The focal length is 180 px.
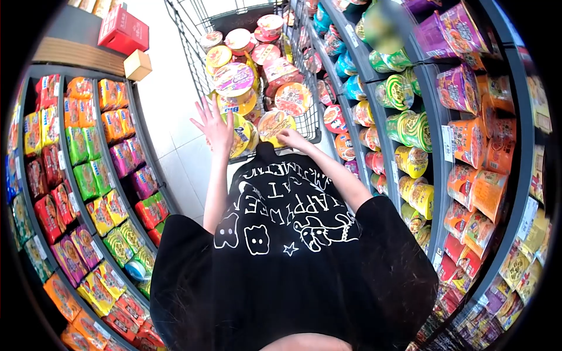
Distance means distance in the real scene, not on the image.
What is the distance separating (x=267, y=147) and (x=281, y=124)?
6.10 inches

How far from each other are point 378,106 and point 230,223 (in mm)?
655

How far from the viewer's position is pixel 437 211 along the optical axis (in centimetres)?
40.2

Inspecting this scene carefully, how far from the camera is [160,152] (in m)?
1.246

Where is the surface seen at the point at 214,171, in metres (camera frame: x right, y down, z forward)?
(-0.163, -0.013, 0.411)

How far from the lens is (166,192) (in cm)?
128.0

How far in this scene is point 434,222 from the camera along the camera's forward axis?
423mm

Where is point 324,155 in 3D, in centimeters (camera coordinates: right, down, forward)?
(11.2, -5.6, 46.7)

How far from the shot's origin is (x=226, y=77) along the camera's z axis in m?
0.497

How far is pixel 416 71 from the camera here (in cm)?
30.5

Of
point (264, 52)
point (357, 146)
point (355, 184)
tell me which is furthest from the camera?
point (357, 146)

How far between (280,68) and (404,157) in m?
0.563

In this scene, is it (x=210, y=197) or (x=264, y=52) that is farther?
(x=264, y=52)

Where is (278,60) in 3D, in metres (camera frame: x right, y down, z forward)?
(-0.015, -0.435, 0.571)

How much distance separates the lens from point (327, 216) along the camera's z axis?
252 mm

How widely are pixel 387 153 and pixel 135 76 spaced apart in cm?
190.5

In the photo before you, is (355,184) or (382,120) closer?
(355,184)

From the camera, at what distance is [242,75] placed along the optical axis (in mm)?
502

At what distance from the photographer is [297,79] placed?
600 millimetres

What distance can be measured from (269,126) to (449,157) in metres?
0.594

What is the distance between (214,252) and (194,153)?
1246 millimetres

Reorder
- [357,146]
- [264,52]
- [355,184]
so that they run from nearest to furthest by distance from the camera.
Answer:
[355,184]
[264,52]
[357,146]

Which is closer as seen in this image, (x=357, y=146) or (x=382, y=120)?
(x=382, y=120)
